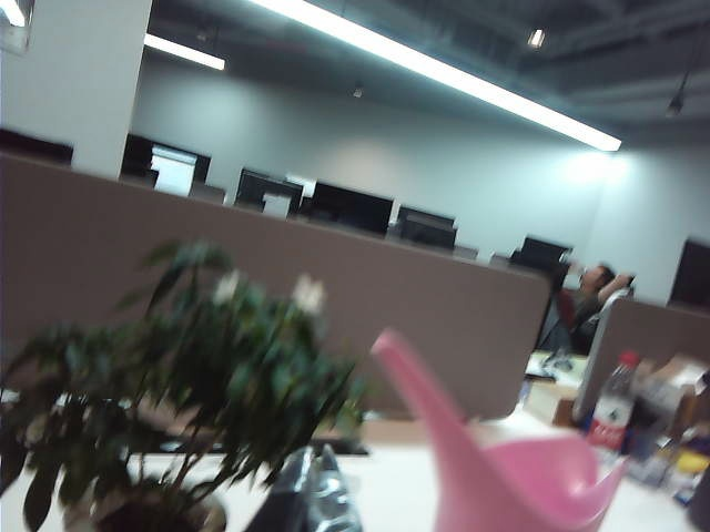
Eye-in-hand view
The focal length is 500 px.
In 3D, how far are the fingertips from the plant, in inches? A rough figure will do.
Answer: 7
